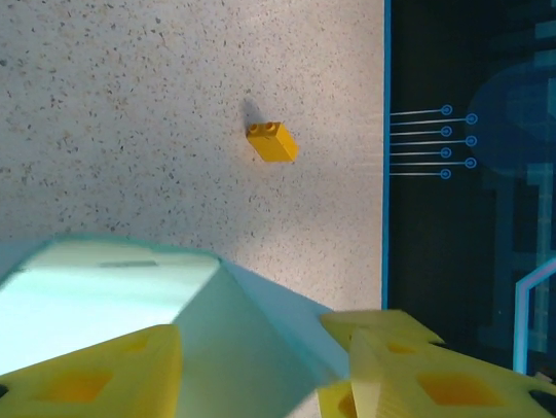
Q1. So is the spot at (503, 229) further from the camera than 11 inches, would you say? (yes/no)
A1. yes

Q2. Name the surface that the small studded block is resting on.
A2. a pale speckled surface

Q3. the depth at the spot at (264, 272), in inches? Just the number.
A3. 15.3

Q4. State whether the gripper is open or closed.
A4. The gripper is open, with its fingers apart.

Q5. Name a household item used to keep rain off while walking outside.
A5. an umbrella

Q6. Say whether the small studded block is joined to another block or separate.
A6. The block is separate, not joined to any other block.

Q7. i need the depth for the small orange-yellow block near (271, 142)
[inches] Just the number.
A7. 13.8

